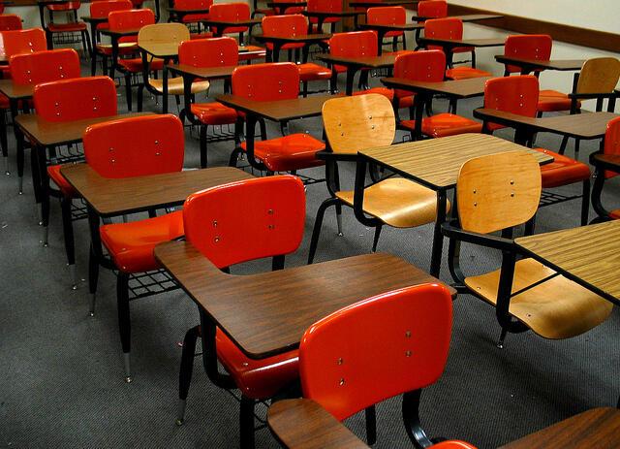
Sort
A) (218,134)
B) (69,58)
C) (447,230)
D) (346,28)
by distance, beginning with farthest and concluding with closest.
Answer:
(346,28) → (218,134) → (69,58) → (447,230)

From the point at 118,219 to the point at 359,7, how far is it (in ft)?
19.6

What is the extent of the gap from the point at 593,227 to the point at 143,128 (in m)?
1.78

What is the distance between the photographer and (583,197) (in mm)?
3545

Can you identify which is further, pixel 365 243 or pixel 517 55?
pixel 517 55

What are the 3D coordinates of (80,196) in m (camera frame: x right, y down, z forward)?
(-0.82, -0.10, 2.40)

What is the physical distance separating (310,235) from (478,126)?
4.37ft

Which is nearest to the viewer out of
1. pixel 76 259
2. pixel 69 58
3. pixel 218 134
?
pixel 76 259

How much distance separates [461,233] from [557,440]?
0.99 m

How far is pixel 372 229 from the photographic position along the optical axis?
12.7 ft

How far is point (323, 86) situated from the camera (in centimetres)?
717

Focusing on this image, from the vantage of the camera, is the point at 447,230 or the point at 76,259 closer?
the point at 447,230

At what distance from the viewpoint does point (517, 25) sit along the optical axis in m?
7.20

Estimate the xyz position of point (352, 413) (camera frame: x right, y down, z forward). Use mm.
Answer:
(93, 418, 1495)

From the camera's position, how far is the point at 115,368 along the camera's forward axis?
8.52ft

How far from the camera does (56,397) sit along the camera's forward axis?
244 cm

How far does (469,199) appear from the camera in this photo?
239cm

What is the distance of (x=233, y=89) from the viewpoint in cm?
386

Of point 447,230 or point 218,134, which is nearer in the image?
point 447,230

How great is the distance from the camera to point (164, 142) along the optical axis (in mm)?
2877

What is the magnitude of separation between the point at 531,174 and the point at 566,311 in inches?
23.1

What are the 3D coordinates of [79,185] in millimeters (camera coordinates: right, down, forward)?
(-829, -140, 2436)

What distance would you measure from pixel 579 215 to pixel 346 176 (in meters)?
1.53
